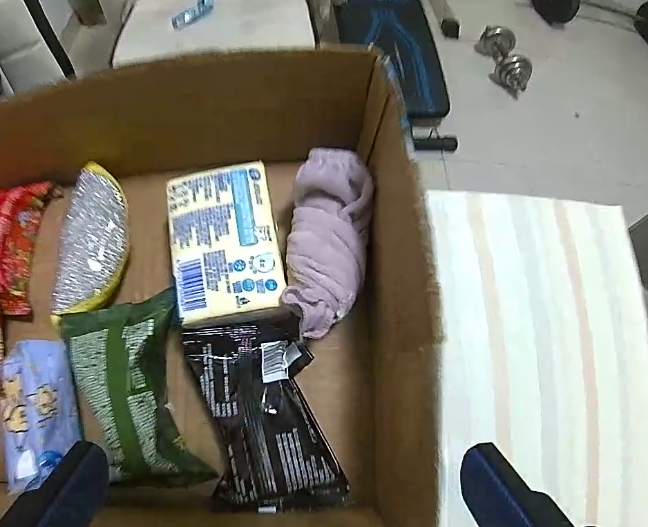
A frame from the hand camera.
Point to a yellow pack. Answer "N/A" if you can't see it. <221, 241>
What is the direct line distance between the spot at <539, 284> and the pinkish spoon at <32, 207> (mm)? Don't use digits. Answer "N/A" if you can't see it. N/A
Check whether the camera can see a silver pouch. yes
Measure the spot at <461, 449> to the spot at <414, 187>, straight line. (Unit: mm) Don't use digits. one hundred seventy-one millimetres
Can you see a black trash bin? no
Of the spot at <44, 159> and the spot at <117, 33>, which one is farther from the camera? the spot at <117, 33>
From the camera, how far is the pale blue tissue pack (mm)? Don't use digits. Answer "N/A" if you can't see it. one hundred eighty-five millimetres
